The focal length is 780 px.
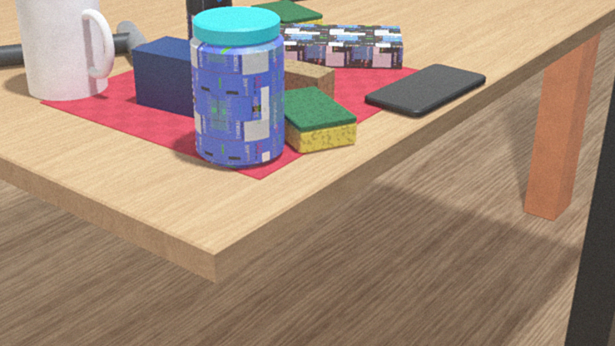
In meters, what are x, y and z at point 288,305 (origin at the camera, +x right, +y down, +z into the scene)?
(-0.047, 0.328, 1.945)

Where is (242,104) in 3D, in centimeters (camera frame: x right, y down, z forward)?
(-5.4, -5.7, 65.3)

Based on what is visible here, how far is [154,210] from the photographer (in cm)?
62.0

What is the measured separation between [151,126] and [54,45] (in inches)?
5.55

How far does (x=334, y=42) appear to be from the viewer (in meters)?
0.927

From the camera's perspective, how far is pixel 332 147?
73.0cm

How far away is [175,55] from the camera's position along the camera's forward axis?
2.546ft

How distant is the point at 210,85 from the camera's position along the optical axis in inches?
25.63

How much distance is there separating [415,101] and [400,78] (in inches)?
3.73

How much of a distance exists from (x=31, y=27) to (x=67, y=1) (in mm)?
48

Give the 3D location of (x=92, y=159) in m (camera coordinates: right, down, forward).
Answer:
(-0.194, -0.012, 0.703)

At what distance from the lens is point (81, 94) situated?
833 mm

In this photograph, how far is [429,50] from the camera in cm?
99.8

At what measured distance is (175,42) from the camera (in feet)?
2.669

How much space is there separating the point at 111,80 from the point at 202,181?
282 mm

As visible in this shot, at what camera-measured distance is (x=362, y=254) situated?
2.162 meters

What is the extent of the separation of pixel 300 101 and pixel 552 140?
1644 mm
